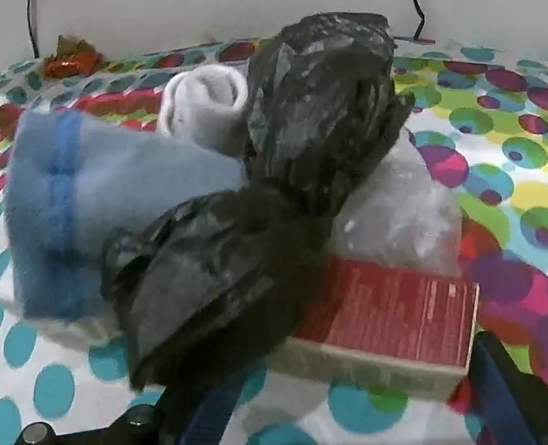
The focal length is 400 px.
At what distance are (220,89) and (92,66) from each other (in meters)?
0.277

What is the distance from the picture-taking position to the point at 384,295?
0.102m

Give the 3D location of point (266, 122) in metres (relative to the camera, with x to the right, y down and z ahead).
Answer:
(-0.003, -0.026, 0.104)

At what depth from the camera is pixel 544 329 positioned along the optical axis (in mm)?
110

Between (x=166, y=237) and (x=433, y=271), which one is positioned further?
(x=433, y=271)

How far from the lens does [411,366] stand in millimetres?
90

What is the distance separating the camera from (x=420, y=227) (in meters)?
0.110

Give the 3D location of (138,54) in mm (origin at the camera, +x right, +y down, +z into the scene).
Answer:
(-131, -151, 327)

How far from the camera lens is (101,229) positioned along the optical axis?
0.307 ft

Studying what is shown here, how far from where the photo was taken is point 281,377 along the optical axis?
0.404 ft

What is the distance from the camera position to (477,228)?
144mm

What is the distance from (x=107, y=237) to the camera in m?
0.094

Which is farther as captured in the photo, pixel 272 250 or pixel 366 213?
pixel 366 213

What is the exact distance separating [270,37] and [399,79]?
4.71 inches

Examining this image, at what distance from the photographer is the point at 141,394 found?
127 millimetres

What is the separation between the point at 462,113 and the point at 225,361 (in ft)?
0.594

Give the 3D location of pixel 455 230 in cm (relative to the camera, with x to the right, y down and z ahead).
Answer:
(5.5, 0.2, 11.1)

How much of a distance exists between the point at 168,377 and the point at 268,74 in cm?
8.9

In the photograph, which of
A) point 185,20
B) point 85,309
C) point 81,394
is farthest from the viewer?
point 185,20

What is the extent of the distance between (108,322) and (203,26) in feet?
0.842

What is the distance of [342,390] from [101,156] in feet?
0.327

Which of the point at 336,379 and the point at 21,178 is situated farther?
the point at 336,379

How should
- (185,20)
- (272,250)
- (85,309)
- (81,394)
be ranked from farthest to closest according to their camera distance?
(185,20), (81,394), (85,309), (272,250)
